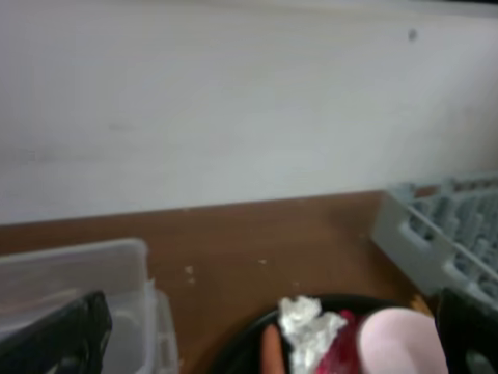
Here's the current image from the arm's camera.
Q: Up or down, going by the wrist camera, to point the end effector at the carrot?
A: down
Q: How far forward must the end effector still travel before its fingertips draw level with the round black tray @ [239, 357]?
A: 7.6 inches
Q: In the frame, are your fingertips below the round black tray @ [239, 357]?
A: no
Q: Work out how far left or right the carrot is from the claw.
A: 0.2 inches to the left
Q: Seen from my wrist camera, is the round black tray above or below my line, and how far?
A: 10.9 inches down
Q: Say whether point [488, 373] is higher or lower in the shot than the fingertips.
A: lower
